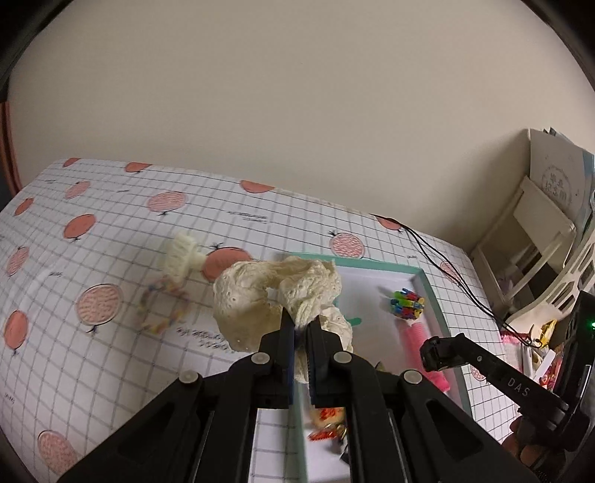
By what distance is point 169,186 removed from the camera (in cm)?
37.6

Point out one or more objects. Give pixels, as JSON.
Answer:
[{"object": "cream lace scrunchie", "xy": [279, 297]}]

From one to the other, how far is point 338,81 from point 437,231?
17.60 inches

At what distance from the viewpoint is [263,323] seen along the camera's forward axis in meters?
0.12

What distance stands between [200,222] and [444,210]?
0.55 metres

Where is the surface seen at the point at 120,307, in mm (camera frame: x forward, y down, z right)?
(208, 62, -210)

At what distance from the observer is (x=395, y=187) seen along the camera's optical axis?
1.529 ft

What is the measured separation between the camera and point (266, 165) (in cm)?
45.2

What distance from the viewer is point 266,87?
0.35 metres

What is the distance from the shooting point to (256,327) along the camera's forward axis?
124mm

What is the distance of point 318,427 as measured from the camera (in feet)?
0.55

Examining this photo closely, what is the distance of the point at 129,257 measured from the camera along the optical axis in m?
0.26

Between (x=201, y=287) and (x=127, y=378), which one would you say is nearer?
(x=127, y=378)

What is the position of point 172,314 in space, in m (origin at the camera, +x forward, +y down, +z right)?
(0.227, 0.067, -0.141)

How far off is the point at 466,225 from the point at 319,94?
1.675 feet

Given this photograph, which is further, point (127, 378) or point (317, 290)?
point (127, 378)

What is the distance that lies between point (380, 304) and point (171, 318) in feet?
0.91

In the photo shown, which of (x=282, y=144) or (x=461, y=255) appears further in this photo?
(x=461, y=255)
